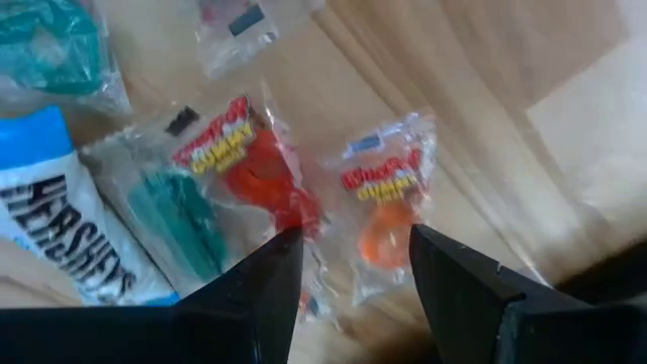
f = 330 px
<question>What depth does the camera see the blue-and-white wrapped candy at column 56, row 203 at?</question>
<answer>3.5 inches</answer>
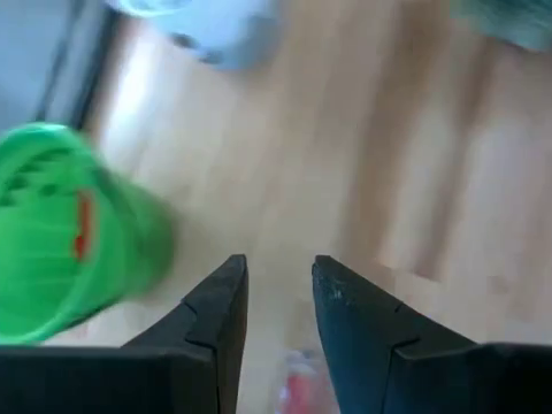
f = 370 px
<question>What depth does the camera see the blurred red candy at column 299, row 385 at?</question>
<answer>11.9 inches</answer>
